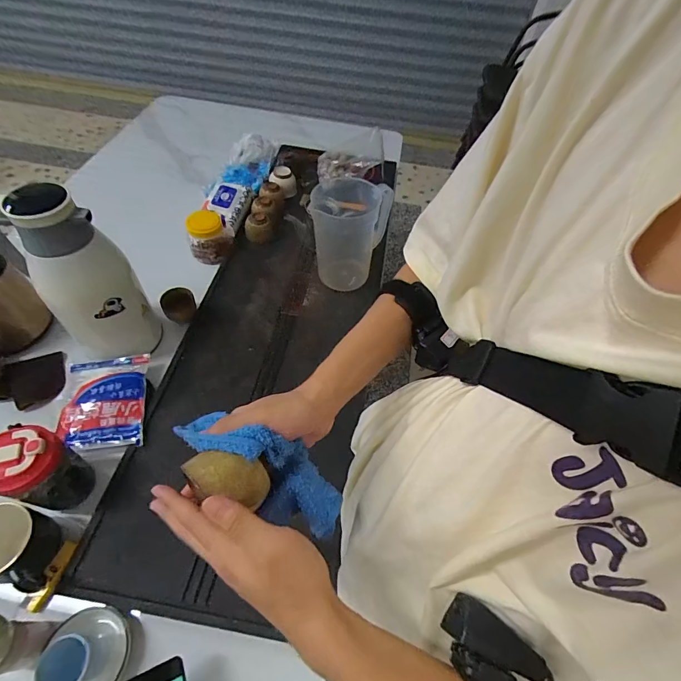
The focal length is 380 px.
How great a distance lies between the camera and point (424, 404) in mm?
350

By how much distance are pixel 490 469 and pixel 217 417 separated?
22.9 centimetres

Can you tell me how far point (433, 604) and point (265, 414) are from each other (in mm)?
213

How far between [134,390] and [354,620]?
0.545 m

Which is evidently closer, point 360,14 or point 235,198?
point 360,14

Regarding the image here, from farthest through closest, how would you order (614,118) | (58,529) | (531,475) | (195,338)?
(195,338) → (58,529) → (531,475) → (614,118)

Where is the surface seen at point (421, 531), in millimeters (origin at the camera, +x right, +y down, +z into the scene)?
(68, 161, 319)

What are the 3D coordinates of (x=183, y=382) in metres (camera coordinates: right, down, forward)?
(-0.285, 0.076, 0.681)

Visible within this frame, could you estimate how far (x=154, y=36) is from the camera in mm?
357

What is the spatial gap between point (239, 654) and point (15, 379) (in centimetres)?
59.7

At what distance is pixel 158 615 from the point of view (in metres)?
0.487

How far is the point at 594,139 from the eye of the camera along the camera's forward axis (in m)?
0.201

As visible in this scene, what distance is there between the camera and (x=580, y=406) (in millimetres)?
191

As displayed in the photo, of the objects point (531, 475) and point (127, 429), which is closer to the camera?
point (531, 475)

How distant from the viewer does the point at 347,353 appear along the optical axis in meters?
0.370

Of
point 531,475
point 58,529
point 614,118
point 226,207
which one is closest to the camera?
point 614,118

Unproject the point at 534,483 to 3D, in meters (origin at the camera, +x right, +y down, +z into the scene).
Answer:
(0.116, 0.086, 0.226)

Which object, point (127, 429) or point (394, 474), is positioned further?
point (127, 429)

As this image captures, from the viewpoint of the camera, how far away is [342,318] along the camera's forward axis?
82.1cm

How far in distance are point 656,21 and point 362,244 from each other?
0.717 metres

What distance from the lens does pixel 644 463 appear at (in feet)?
0.531

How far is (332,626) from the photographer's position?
9.82 inches

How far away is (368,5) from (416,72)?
211mm
